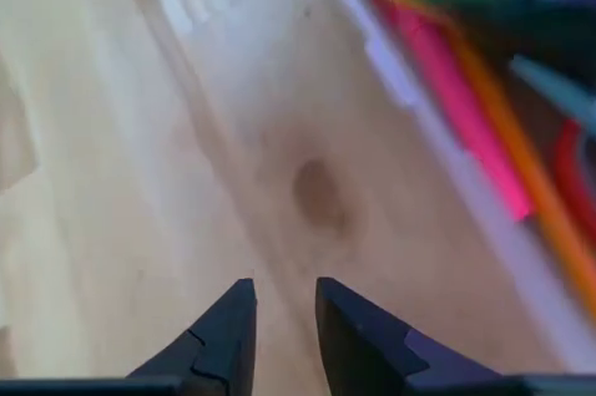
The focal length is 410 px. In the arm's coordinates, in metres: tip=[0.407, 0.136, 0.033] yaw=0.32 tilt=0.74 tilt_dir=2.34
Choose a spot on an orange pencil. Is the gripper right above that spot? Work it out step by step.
Orange pencil: pixel (570, 247)
Spot straight below the gripper: (320, 307)
Offset right in the picture ≈ 0.074 m
Offset up in the picture ≈ 0.014 m
Picture right, in the arm's axes = (cos(yaw), sin(yaw)) = (cos(0.32), sin(0.32)) = (0.949, 0.315)
Picture up, in the arm's axes = (-sin(yaw), cos(yaw)) = (-0.315, 0.949)
Move = offset right × picture right + offset up × picture up = 0.074 × (0.949, 0.315) + 0.014 × (-0.315, 0.949) = (0.066, 0.037) m
Target = tip + move = (0.407, 0.136) + (0.066, 0.037) = (0.473, 0.173) m
Length of the move = √(0.066² + 0.037²) = 0.076 m
Lined up (within 0.02 m)? 0.076 ≥ 0.02, so no
